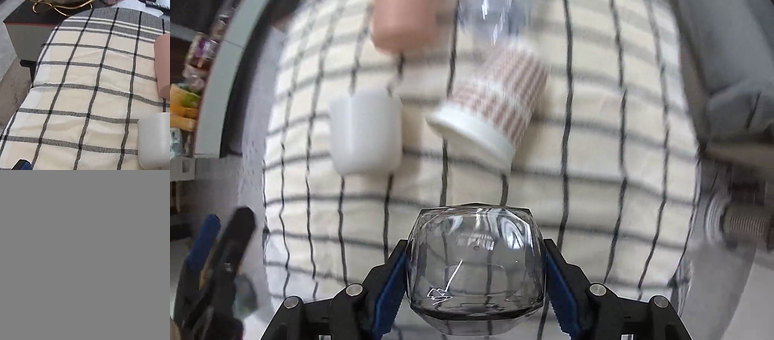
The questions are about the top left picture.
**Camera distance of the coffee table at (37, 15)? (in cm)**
62.1 cm

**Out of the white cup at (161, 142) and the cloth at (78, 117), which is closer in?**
the white cup

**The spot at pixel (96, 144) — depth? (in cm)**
24.6 cm

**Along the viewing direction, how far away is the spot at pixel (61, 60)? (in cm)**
34.6 cm

